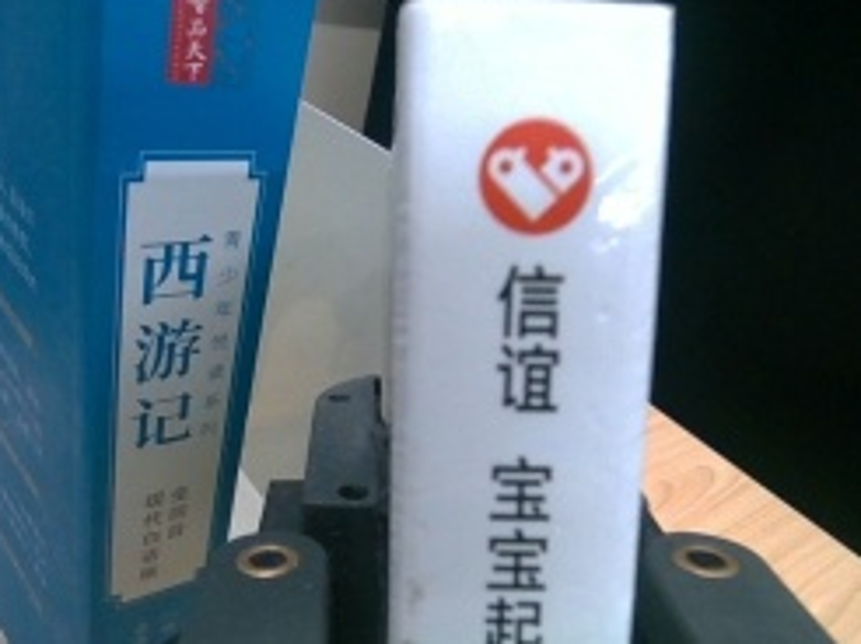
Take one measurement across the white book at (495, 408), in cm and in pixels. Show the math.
True size ≈ 2.0 cm
Edges: (394, 405), (646, 414)
Size in the image = √((646 − 394)² + (414 − 405)²) = 252 px
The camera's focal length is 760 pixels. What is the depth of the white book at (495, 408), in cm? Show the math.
Distance = focal length × true size / size in the image = 760 × 2.0 / 252 = 6.0 cm
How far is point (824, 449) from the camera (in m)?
0.71
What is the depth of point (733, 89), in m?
0.74
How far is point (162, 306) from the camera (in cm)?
11.0
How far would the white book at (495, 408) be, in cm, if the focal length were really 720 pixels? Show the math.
Distance = focal length × true size / size in the image = 720 × 2.0 / 252 = 5.7 cm
